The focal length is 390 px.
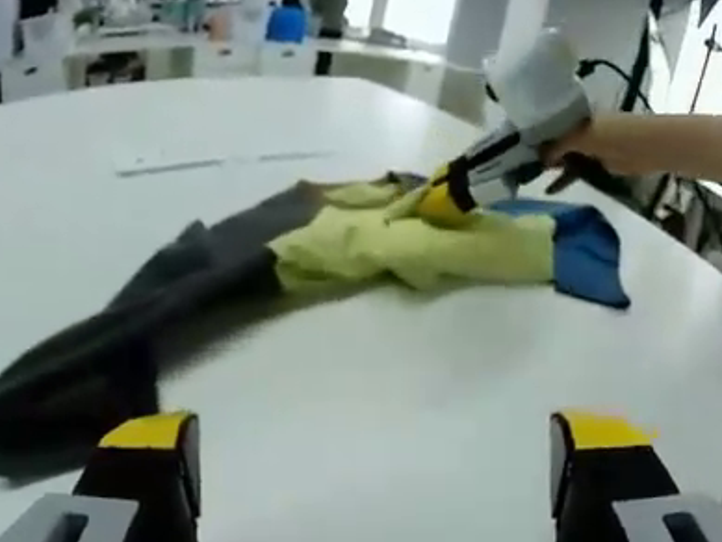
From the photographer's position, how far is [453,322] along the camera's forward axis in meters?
0.272

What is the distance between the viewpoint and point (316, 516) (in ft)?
0.487

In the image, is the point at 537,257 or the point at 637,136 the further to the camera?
the point at 537,257

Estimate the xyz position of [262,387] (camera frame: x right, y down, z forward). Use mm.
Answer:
(-53, 63, 203)

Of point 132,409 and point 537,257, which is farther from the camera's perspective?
point 537,257

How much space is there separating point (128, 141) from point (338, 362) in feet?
1.467

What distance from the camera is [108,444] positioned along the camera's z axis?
8.1cm

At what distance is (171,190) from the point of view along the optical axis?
0.362 metres

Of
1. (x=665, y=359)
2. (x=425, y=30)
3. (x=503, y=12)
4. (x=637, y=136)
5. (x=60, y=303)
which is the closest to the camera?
(x=60, y=303)

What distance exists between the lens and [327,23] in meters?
4.057

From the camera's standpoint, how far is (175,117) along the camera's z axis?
1.832 ft

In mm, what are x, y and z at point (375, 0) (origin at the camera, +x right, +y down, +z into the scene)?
(214, -4391, 5342)

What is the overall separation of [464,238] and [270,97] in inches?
23.64

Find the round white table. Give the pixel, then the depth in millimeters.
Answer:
[375, 446], 184 millimeters

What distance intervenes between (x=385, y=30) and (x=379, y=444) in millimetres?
4893

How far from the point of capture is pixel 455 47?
4063 millimetres

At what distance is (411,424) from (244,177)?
322 millimetres

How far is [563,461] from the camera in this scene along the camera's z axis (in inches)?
3.60
